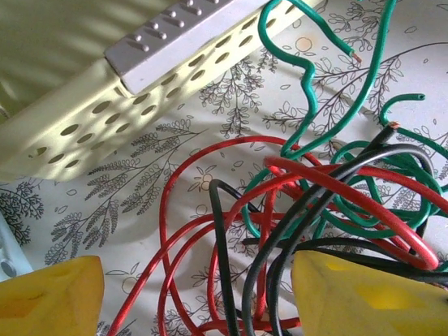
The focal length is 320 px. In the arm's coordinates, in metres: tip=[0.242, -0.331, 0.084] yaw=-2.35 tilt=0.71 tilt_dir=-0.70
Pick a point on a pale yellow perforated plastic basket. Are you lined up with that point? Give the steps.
Pale yellow perforated plastic basket: at (23, 64)
Going straight down, the gripper lands at: (205, 256)
Gap right in the picture ≈ -0.105 m
Gap up in the picture ≈ 0.111 m
Picture right, in the arm's axes = (cos(yaw), sin(yaw)) = (cos(-2.35), sin(-2.35)) = (-0.703, -0.711)
Picture up, in the arm's axes = (-sin(yaw), cos(yaw)) = (0.711, -0.703)
Move = gap right × picture right + gap up × picture up = -0.105 × (-0.703, -0.711) + 0.111 × (0.711, -0.703) = (0.153, -0.003) m
New position = tip + move = (0.242, -0.331) + (0.153, -0.003) = (0.395, -0.334) m
Length of the move = √(0.153² + (-0.003)²) = 0.153 m
Lined up (within 0.02 m)? 0.153 ≥ 0.02, so no
